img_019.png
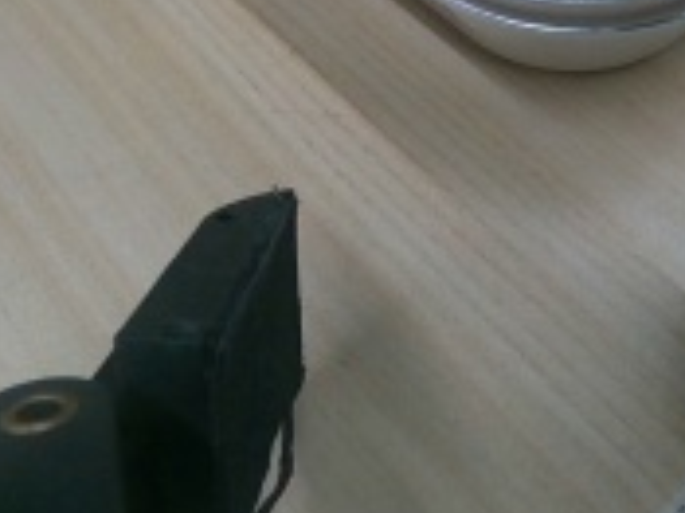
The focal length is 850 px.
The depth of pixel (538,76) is 12.6 cm.
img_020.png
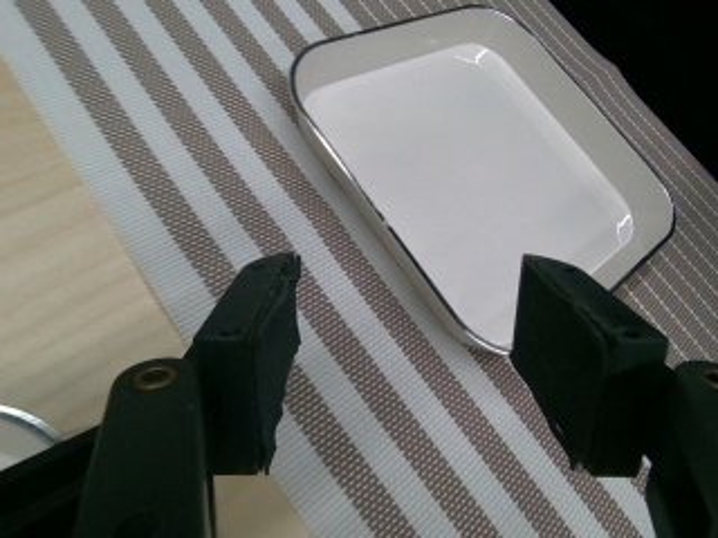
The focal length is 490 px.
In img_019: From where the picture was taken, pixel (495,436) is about 10.5 cm away.
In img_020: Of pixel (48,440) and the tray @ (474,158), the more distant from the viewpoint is the tray @ (474,158).
